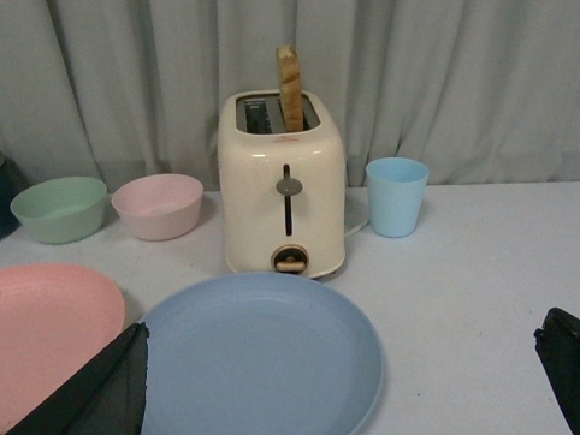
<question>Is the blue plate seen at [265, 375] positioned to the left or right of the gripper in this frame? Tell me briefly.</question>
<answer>For the blue plate, it's left.</answer>
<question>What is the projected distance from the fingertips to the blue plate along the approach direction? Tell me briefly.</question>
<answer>Looks like 0.219 metres.</answer>
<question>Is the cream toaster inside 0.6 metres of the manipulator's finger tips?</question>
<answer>yes</answer>
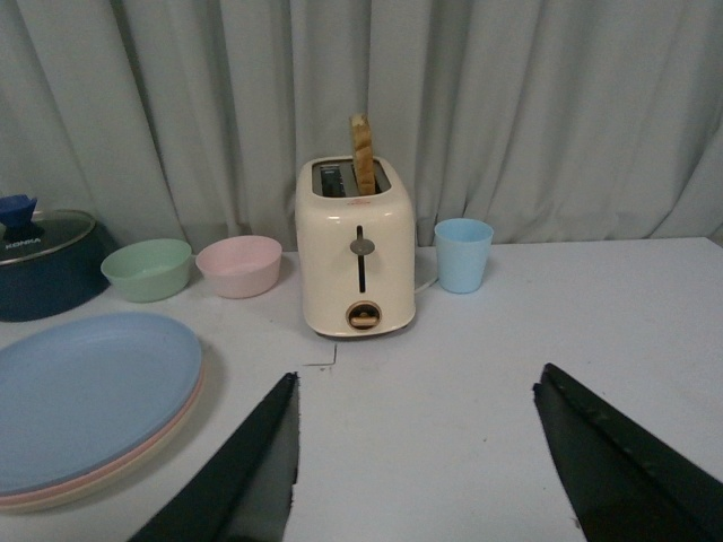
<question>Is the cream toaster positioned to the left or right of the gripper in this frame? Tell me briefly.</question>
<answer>For the cream toaster, it's left.</answer>
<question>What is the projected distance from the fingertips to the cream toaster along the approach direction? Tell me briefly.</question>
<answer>Looks like 0.337 metres.</answer>
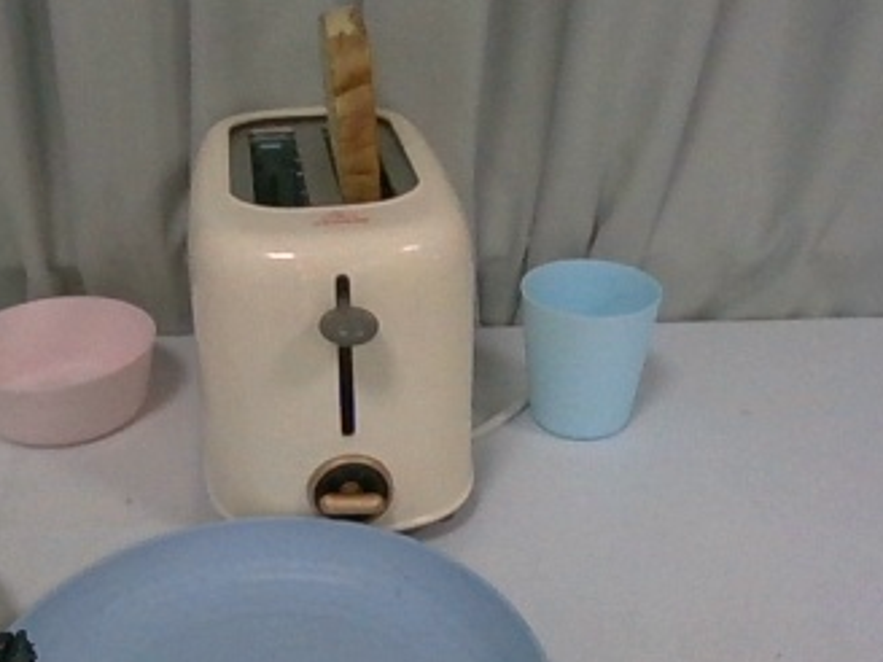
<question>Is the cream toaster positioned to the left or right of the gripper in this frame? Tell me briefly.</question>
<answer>For the cream toaster, it's left.</answer>
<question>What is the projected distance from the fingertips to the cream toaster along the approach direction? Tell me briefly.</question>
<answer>Looks like 0.335 metres.</answer>
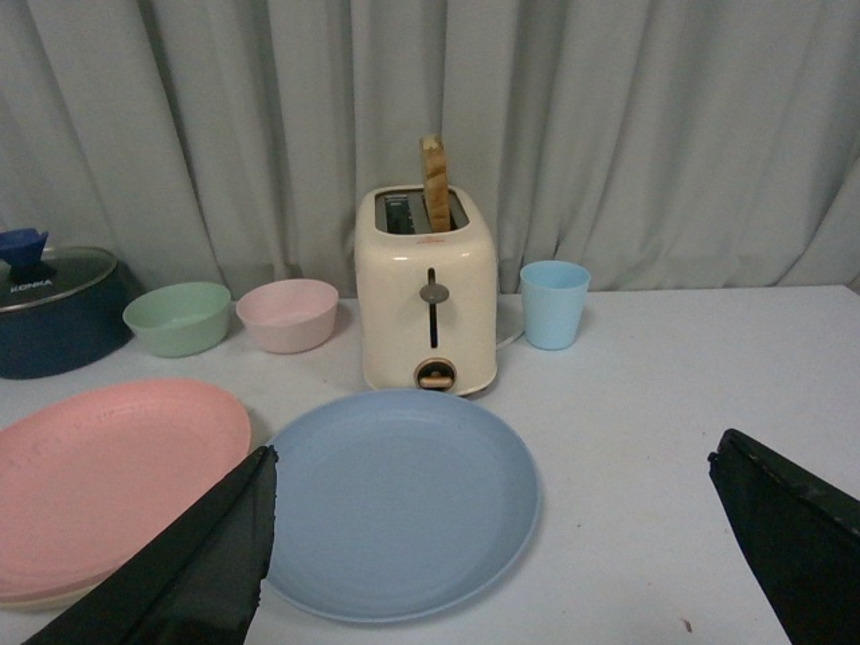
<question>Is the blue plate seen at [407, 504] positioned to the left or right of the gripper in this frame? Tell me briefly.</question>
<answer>For the blue plate, it's left.</answer>
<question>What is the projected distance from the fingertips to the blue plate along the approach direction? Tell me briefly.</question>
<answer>Looks like 0.219 metres.</answer>
